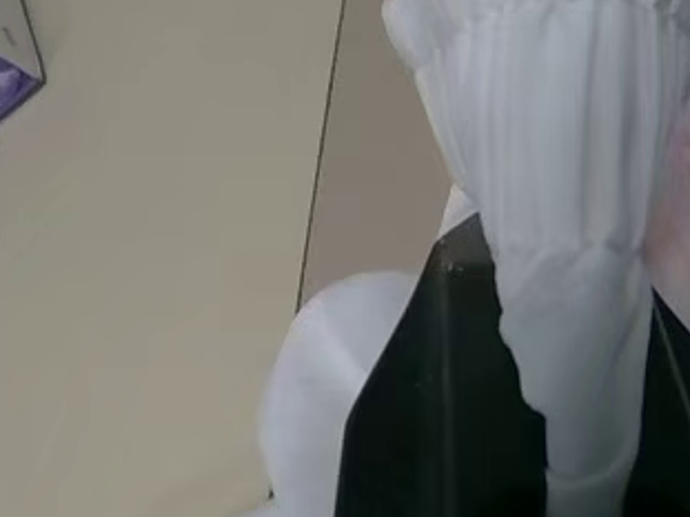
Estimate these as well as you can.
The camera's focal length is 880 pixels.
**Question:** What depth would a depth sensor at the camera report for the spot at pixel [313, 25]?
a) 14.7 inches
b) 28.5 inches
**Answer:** a)

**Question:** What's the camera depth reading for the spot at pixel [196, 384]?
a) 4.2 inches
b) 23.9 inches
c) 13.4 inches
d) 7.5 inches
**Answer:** c)

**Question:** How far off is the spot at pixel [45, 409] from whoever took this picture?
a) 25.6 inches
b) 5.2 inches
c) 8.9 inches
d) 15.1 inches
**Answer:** d)

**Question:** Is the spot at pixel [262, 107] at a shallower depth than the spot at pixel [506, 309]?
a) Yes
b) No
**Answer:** b)

